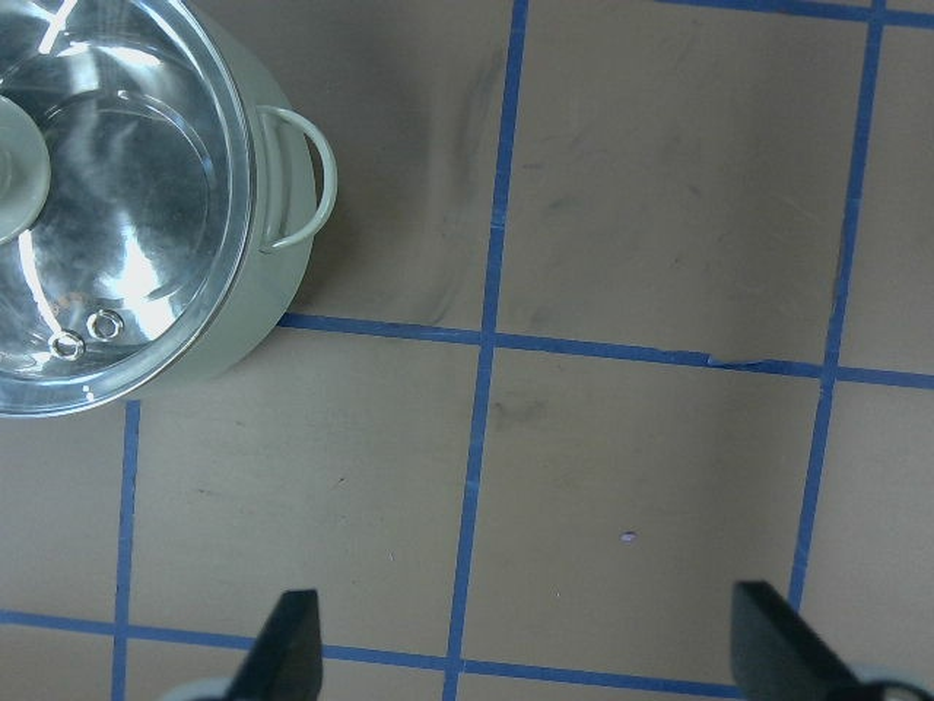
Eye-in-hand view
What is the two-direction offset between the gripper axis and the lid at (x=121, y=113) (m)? 0.220 m left; 0.176 m up
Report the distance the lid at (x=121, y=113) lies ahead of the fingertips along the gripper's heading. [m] approximately 0.257 m
